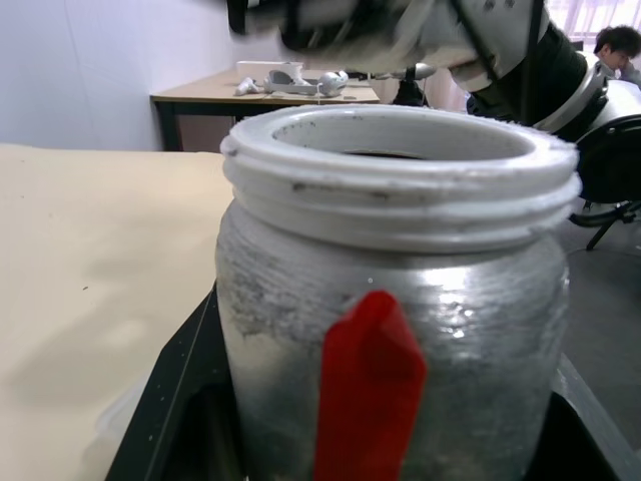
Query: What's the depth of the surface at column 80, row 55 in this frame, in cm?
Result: 81.7 cm.
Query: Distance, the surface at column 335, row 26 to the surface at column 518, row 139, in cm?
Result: 12.0 cm.
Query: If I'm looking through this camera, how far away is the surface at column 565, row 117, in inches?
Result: 9.8 in.
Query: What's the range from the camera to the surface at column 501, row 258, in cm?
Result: 6.2 cm.
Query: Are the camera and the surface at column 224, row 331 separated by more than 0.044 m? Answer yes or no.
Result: Yes.
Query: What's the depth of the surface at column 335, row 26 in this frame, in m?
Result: 0.157 m.
